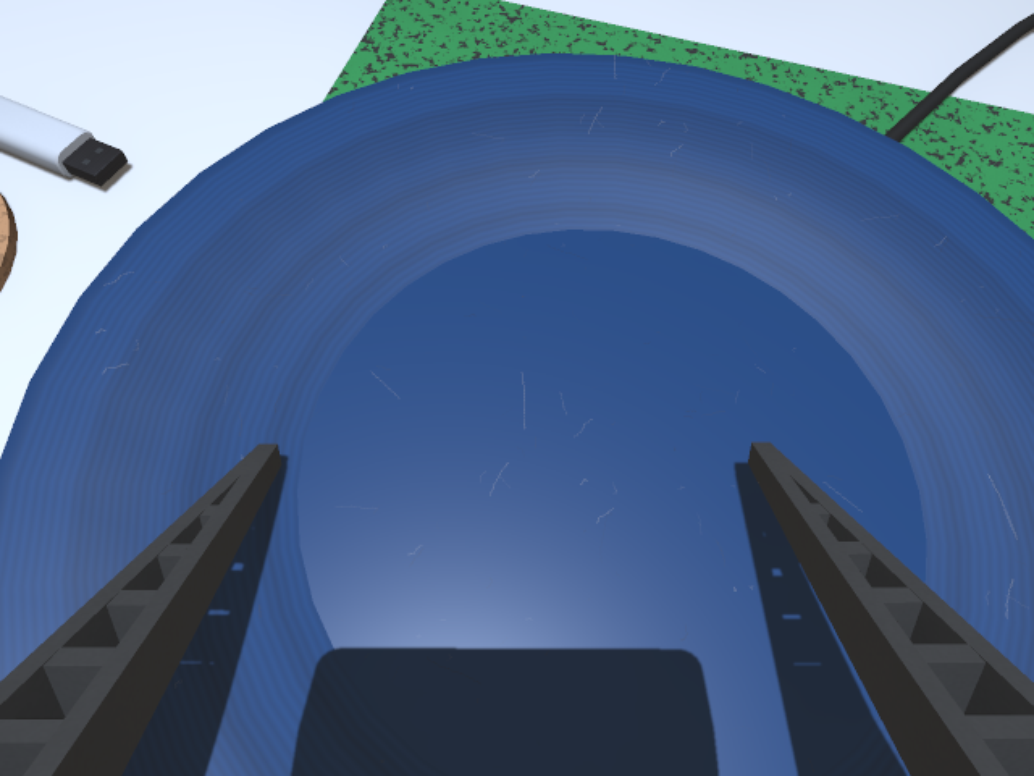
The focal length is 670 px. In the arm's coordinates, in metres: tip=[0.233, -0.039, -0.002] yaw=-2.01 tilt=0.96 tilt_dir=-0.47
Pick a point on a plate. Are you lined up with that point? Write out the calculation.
Plate: pixel (537, 425)
Spot straight below the gripper: (512, 471)
Gap right in the picture ≈ 0.007 m
Gap up in the picture ≈ 0.012 m
Picture right, in the arm's axes = (cos(yaw), sin(yaw)) = (cos(-2.01), sin(-2.01)) = (-0.425, -0.905)
Picture up, in the arm's axes = (-sin(yaw), cos(yaw)) = (0.905, -0.425)
Move = gap right × picture right + gap up × picture up = 0.007 × (-0.425, -0.905) + 0.012 × (0.905, -0.425) = (0.008, -0.011) m
New position = tip + move = (0.233, -0.039) + (0.008, -0.011) = (0.241, -0.050) m
Length of the move = √(0.008² + (-0.011)²) = 0.014 m
Lined up (within 0.02 m)? 0.014 < 0.02, so yes
